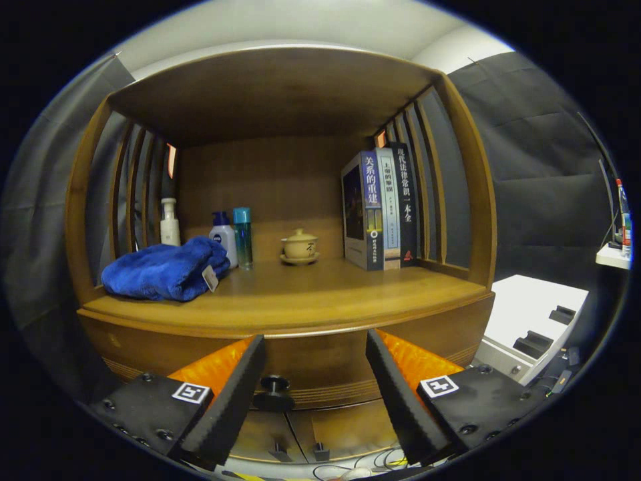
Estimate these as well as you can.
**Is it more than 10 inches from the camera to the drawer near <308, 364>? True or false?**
false

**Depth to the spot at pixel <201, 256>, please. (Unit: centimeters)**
29.0 centimeters.

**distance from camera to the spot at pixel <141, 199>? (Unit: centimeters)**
Close to 32.4 centimeters.

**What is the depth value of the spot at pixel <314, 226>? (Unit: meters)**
It's roughly 0.560 meters from the lens.

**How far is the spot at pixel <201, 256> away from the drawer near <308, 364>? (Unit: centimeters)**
Best guess: 23.0 centimeters.

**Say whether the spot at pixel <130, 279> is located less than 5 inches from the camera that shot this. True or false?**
false

